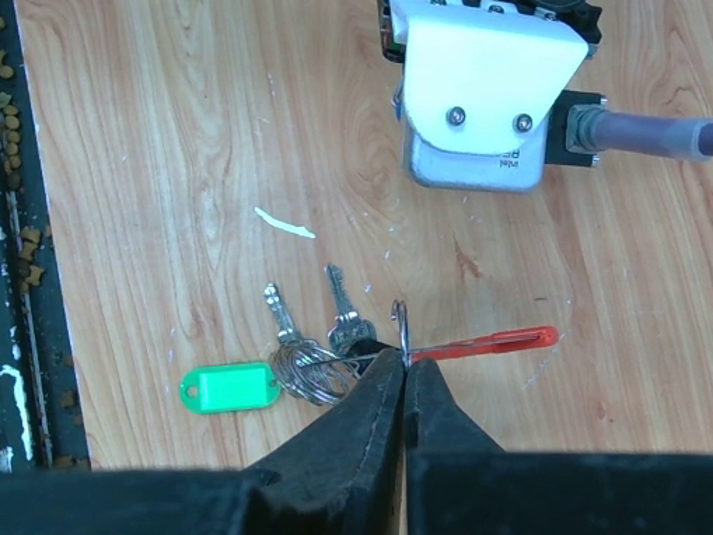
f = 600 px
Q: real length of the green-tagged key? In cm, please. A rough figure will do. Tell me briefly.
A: Somewhere around 5 centimetres.
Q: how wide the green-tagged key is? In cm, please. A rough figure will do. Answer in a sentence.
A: It measures about 2 centimetres.
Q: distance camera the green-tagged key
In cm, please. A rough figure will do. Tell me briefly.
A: Looks like 29 centimetres.
